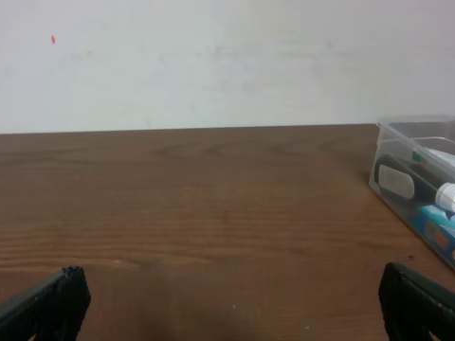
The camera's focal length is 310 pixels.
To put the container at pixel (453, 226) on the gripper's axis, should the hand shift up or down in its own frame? Down
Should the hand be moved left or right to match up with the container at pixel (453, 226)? Right
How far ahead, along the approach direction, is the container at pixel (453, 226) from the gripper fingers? 0.191 metres
